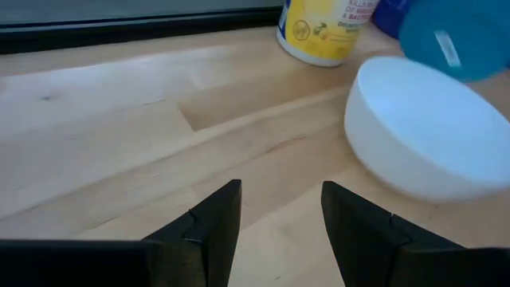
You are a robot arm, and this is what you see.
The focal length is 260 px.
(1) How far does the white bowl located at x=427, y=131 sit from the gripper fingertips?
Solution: 8.2 inches in a straight line.
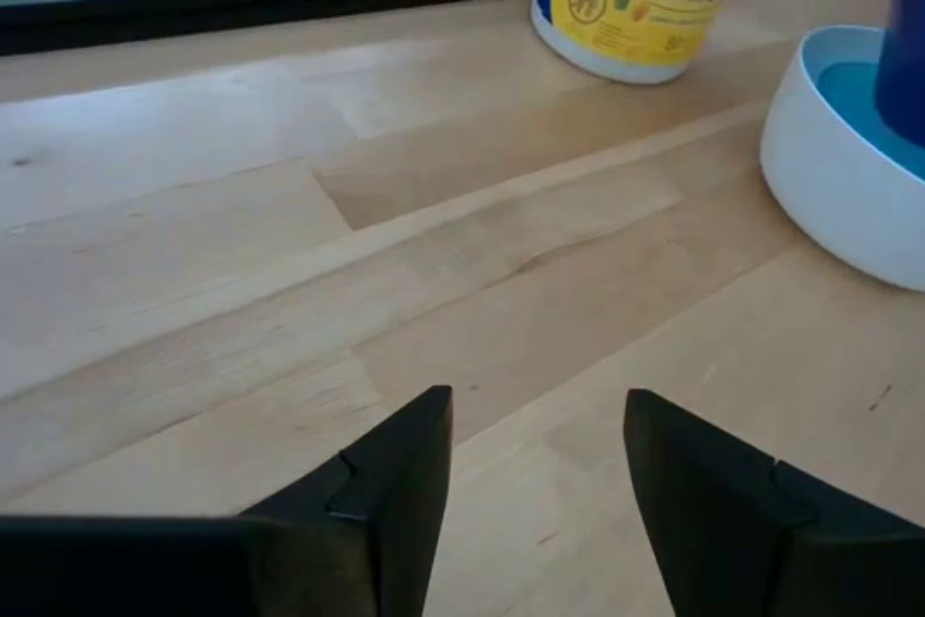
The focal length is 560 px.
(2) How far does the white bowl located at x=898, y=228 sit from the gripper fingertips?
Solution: 8.3 inches in a straight line.
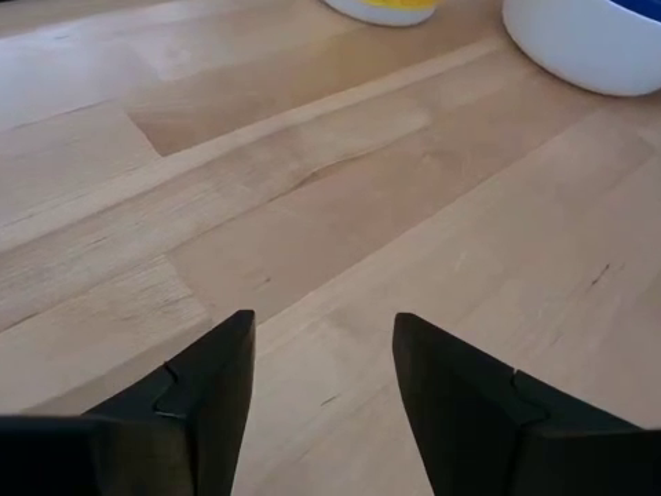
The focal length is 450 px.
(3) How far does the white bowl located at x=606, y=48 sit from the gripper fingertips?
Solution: 12.1 inches in a straight line.
